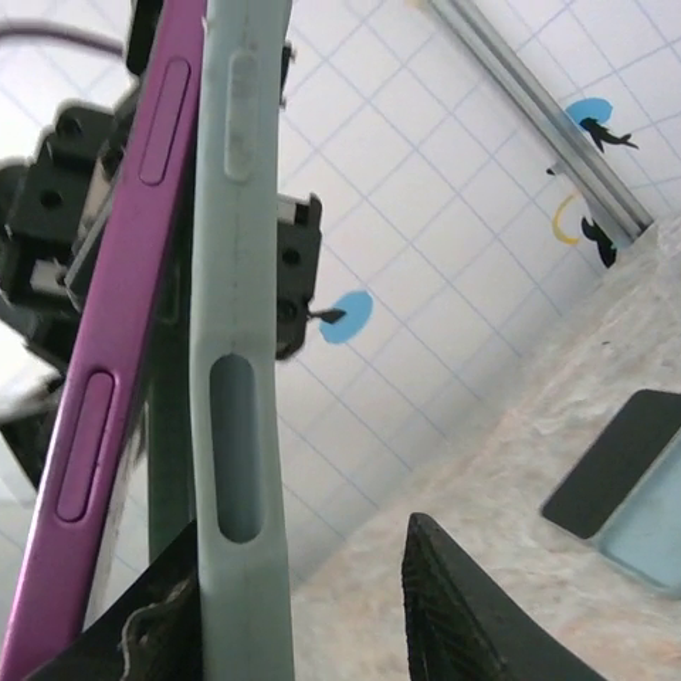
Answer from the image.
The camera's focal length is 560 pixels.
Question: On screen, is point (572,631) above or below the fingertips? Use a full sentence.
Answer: Point (572,631) appears below the fingertips in the picture.

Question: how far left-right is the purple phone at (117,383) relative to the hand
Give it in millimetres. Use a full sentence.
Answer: Laterally, the purple phone at (117,383) lies away from the gripper tips by 28 millimetres to the left.

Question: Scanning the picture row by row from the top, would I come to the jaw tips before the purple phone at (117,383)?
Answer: No.

